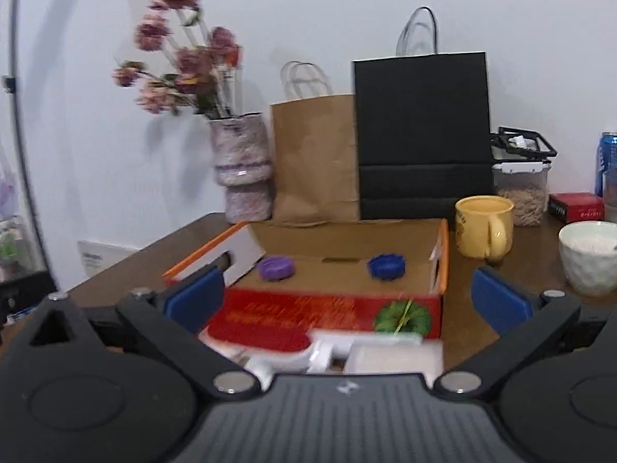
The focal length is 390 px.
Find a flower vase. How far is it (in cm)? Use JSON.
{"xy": [240, 139], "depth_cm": 79.7}
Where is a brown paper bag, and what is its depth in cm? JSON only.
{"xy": [315, 142], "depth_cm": 80.3}
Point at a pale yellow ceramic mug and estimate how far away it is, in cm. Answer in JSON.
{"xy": [482, 216], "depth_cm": 55.6}
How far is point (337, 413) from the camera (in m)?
0.049
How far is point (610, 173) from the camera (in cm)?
63.3
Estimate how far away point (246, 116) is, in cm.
79.7
